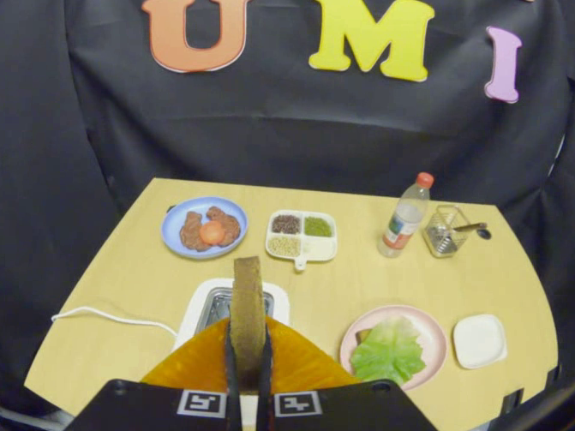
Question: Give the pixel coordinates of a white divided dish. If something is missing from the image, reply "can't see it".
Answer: (x=302, y=236)

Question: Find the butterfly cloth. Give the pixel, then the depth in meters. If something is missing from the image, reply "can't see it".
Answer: can't see it

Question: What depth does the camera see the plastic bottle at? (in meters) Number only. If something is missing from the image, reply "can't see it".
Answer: 0.532

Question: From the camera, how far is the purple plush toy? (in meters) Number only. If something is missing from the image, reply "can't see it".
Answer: can't see it

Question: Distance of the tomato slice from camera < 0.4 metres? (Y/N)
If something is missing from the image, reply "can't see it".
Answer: N.

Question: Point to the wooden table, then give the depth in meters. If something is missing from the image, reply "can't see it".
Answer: (x=132, y=286), 0.473 metres

